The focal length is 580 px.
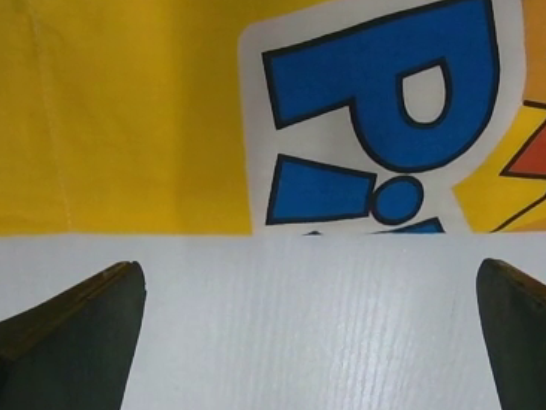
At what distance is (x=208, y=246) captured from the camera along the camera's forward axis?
0.188m

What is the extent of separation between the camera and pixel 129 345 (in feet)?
0.464

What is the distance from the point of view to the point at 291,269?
0.196 metres

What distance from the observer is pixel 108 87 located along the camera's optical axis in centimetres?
15.7

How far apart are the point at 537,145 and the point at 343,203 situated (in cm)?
6.4

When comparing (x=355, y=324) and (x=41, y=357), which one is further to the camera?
(x=355, y=324)

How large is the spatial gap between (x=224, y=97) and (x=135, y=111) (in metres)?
0.025

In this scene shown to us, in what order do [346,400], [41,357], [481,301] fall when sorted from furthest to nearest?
1. [346,400]
2. [481,301]
3. [41,357]

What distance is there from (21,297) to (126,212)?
0.048m

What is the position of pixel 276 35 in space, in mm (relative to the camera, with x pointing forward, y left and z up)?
(154, -1, 45)

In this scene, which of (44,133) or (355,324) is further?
(355,324)

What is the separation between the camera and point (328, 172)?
177 millimetres

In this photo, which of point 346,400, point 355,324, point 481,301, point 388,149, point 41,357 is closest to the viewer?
point 41,357

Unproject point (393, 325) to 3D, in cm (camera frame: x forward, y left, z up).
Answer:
(21.4, -4.5, -4.5)

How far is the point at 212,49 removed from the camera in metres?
0.154

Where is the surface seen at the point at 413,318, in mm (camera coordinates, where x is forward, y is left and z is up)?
(213, -52, -42)

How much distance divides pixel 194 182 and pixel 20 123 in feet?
0.163

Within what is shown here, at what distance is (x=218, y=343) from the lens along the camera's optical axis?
210 mm

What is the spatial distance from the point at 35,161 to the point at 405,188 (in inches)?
4.33

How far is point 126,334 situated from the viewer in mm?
139

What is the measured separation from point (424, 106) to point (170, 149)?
75 millimetres

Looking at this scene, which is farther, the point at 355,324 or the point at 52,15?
the point at 355,324

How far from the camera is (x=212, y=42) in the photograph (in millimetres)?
153
